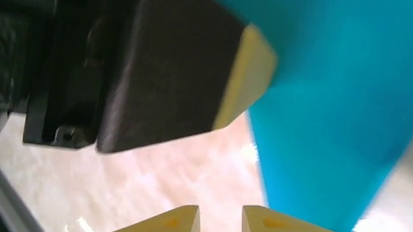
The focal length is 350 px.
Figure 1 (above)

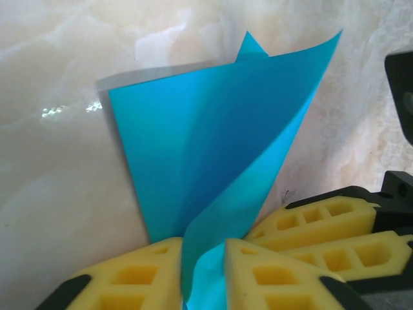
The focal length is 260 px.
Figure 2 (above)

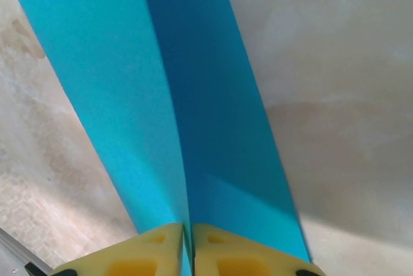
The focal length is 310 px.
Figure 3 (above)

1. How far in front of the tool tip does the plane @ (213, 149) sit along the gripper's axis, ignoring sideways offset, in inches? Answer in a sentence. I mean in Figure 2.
The forward distance from the fingertips along the tool axis to the plane @ (213, 149) is 0.5 inches.
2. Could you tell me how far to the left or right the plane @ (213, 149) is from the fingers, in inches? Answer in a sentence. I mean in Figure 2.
The arm's lateral step to align the jaws with the plane @ (213, 149) is 0.1 inches to the right.
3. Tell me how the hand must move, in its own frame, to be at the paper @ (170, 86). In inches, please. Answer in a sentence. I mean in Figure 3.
In the end effector's own frame, reaching the paper @ (170, 86) takes a move of 0.2 inches to the left, 1.6 inches up and 0.8 inches forward.
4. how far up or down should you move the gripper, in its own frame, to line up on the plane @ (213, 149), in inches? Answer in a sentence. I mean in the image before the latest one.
In the tool frame, the up-or-down offset from the tool line to the plane @ (213, 149) is 1.4 inches up.
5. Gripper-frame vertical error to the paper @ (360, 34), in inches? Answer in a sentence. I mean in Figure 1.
Measured in the wrist cam image, the paper @ (360, 34)'s vertical distance from the end effector's aim line is 1.5 inches up.
